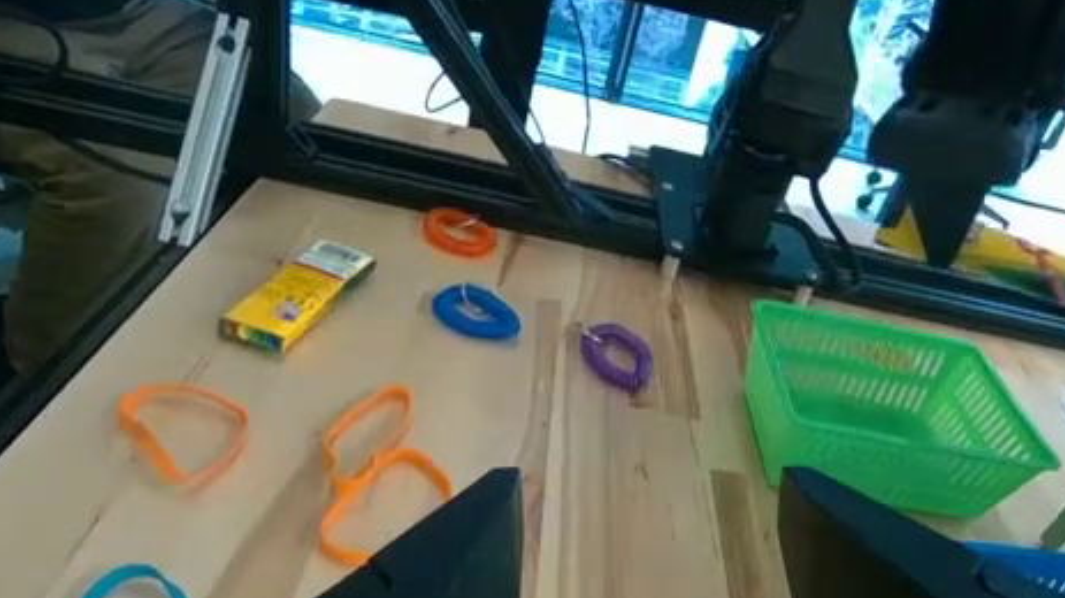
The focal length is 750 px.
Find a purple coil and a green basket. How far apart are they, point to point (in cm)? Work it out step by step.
Purple coil: pixel (629, 378), depth ≈ 44.6 cm
Green basket: pixel (884, 408), depth ≈ 48.0 cm
Offset in the image plane ≈ 16.8 cm
Depth offset = 48.0 - 44.6 = 3.4 cm
Total distance = √(offset in the image plane² + depth offset²) = √(16.8² + 3.4²) = 17.1 cm
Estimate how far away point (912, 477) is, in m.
0.386
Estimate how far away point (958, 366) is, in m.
0.467
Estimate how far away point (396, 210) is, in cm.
55.1
